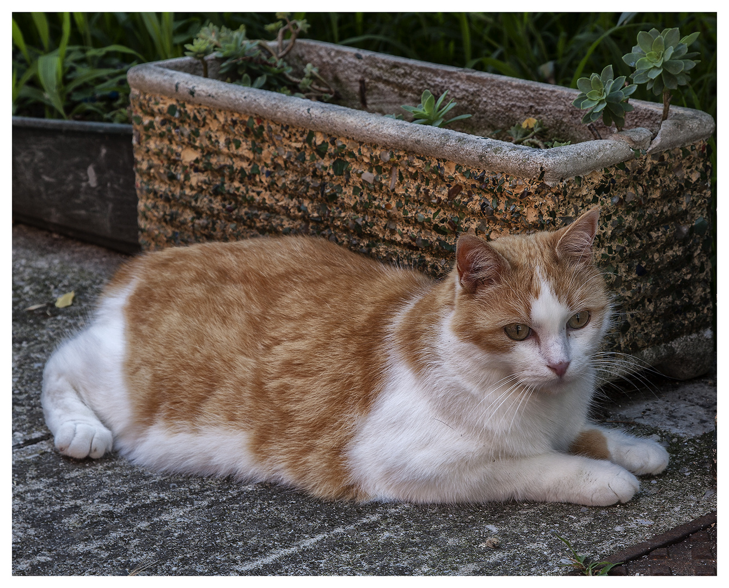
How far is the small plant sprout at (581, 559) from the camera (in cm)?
183.6
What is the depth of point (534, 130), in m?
2.85
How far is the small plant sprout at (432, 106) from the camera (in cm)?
264.8
